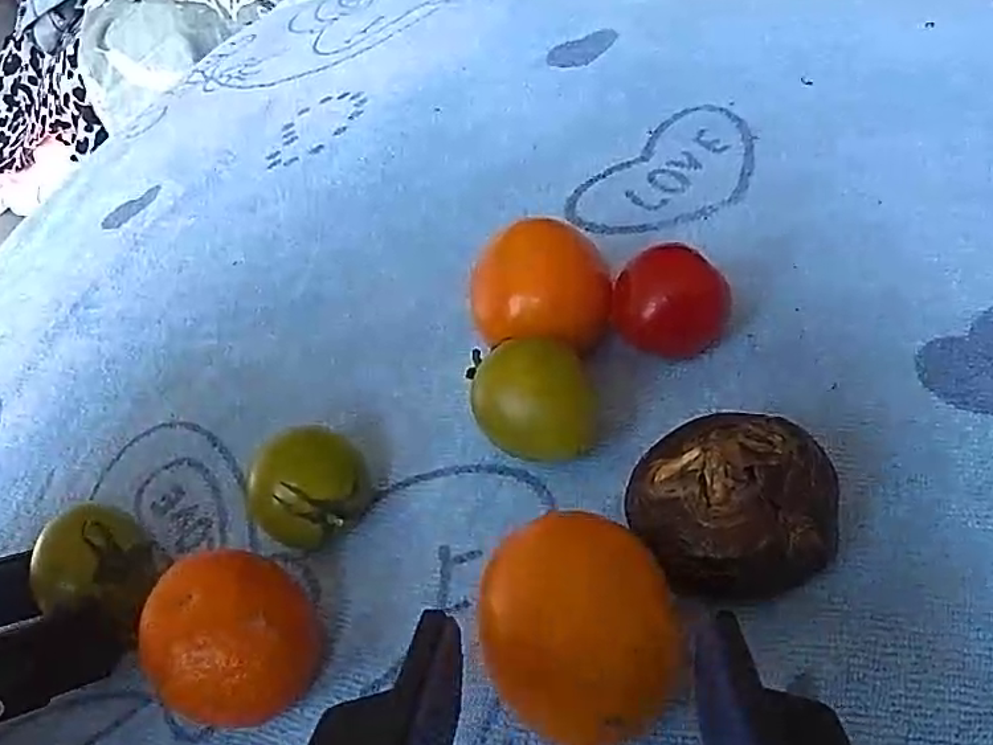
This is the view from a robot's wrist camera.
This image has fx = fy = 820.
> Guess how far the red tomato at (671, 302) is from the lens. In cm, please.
19.0 cm.
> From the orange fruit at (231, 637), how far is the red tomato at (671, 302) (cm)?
12.3 cm.
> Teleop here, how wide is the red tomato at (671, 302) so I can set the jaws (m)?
0.028 m.
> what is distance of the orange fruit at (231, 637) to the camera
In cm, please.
14.6 cm.
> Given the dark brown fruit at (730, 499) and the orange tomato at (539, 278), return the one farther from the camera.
The orange tomato.
